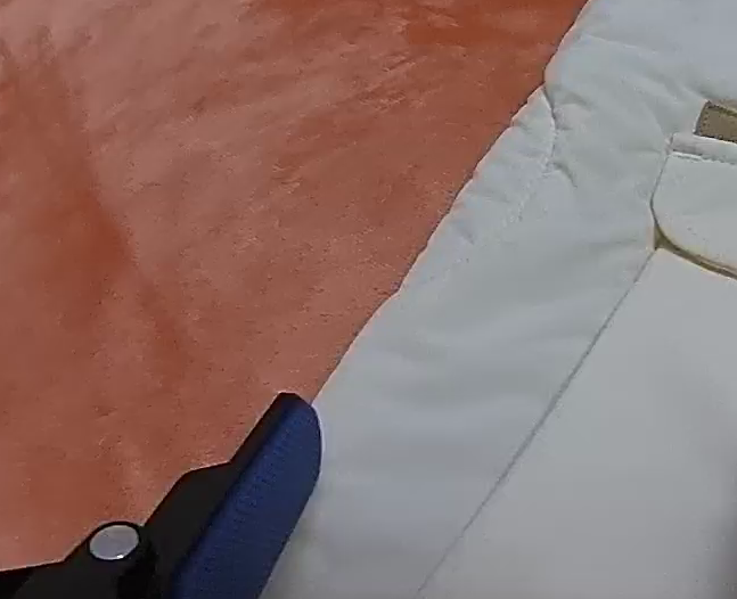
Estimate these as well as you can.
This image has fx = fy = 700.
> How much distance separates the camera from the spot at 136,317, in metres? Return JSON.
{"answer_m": 0.178}
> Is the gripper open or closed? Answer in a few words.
Can't tell; only one finger is visible
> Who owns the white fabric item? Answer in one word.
Unknown
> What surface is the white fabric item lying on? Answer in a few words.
A fuzzy, orange-pink fabric
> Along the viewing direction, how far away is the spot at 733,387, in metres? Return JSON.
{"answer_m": 0.127}
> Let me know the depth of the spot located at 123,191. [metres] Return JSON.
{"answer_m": 0.199}
